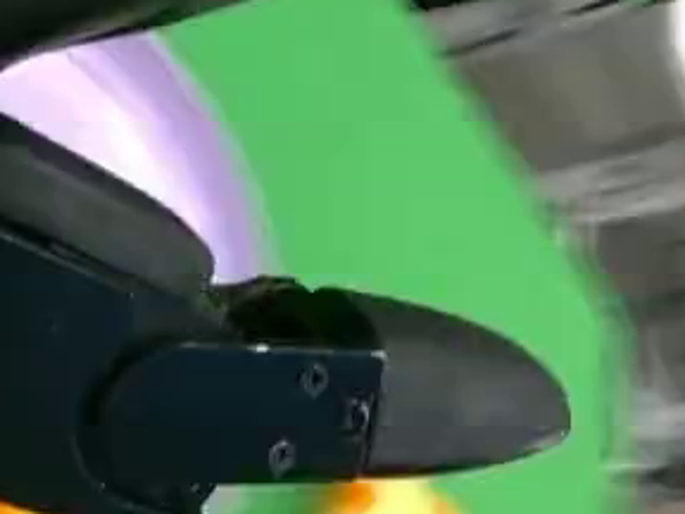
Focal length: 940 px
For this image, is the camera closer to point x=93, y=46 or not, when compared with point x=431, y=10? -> Yep.
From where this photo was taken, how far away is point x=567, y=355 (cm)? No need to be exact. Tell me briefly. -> Close to 70 centimetres.
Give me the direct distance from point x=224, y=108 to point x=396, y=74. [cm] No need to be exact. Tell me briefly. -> Roughly 18 centimetres in a straight line.
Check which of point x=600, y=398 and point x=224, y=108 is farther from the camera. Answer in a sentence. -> It would be point x=600, y=398.
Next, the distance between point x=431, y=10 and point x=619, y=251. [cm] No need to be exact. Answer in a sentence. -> My estimate is 316 centimetres.
